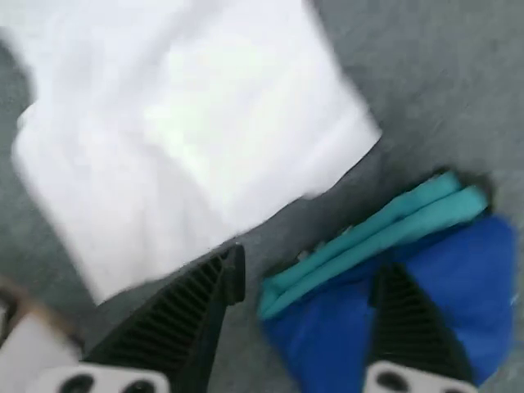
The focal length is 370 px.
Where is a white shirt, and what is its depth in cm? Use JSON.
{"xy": [180, 139], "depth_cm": 23.6}
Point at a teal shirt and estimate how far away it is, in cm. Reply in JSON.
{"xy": [377, 233], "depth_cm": 25.3}
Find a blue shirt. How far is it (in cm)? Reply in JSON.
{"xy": [476, 295], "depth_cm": 25.9}
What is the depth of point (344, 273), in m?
0.257
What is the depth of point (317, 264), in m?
0.259
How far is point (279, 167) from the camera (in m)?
0.258
